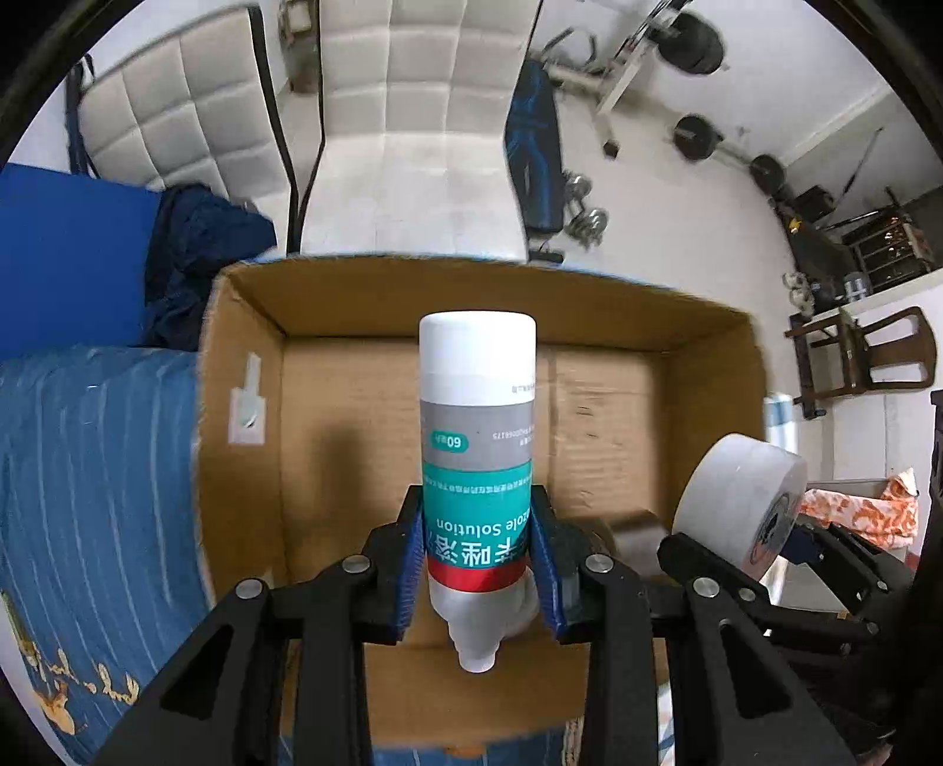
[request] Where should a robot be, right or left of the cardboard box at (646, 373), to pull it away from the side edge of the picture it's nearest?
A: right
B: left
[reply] B
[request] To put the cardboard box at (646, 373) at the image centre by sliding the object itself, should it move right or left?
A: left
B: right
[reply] A
